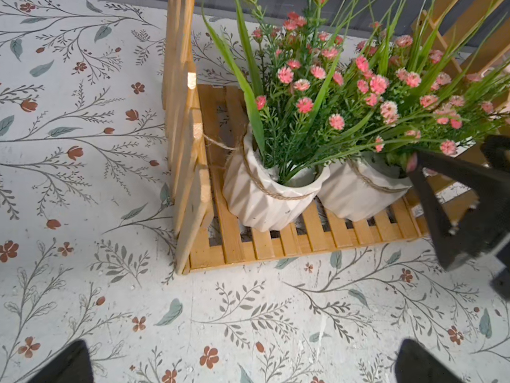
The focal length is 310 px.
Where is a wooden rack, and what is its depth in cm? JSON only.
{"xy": [216, 254], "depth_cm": 30.1}
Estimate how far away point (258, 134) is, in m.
0.245
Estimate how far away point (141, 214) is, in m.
0.318
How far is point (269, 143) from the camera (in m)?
0.254
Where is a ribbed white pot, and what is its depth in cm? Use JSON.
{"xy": [265, 212], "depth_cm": 28.8}
